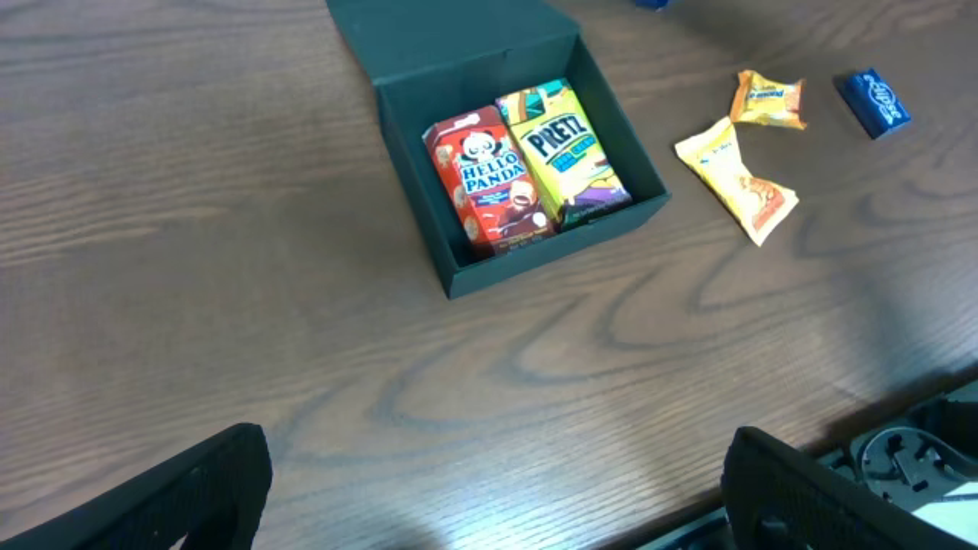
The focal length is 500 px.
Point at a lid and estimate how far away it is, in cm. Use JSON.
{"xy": [408, 35], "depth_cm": 45.5}
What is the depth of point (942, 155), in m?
0.568
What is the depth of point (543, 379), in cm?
44.0
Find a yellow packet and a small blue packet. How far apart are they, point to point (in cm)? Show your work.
Yellow packet: at (758, 200), depth ≈ 49.7 cm
Small blue packet: at (880, 113), depth ≈ 54.5 cm
Gap in the image plane ≈ 19.4 cm
Depth gap = 54.5 - 49.7 = 4.8 cm
Distance = √(gap in the image plane² + depth gap²) = √(19.4² + 4.8²) = 20.0 cm
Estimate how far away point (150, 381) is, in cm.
40.1
